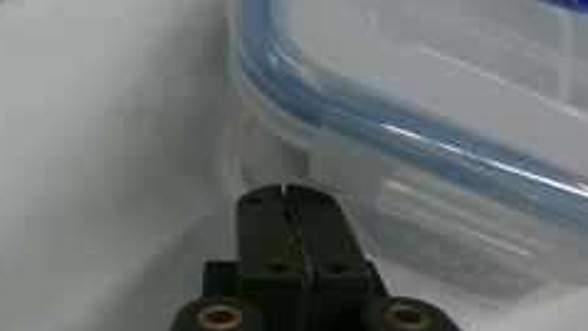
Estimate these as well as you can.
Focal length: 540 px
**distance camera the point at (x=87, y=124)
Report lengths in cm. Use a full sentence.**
The range from the camera to the point at (x=87, y=124) is 12.5 cm.

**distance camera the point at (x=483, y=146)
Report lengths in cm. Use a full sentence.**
The range from the camera to the point at (x=483, y=146) is 8.7 cm.

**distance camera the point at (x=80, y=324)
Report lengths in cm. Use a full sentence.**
The range from the camera to the point at (x=80, y=324) is 10.1 cm.

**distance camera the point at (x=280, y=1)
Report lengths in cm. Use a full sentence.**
The range from the camera to the point at (x=280, y=1) is 9.2 cm.

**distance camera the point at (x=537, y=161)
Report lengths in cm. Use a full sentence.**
The range from the camera to the point at (x=537, y=161) is 8.8 cm.

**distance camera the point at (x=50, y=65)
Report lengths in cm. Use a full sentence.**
The range from the camera to the point at (x=50, y=65) is 13.2 cm.

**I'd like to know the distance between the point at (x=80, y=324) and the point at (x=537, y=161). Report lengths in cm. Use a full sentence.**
The estimated distance from the point at (x=537, y=161) to the point at (x=80, y=324) is 8.8 cm.

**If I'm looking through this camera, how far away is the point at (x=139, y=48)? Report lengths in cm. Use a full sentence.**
By my estimate, the point at (x=139, y=48) is 14.1 cm from the camera.

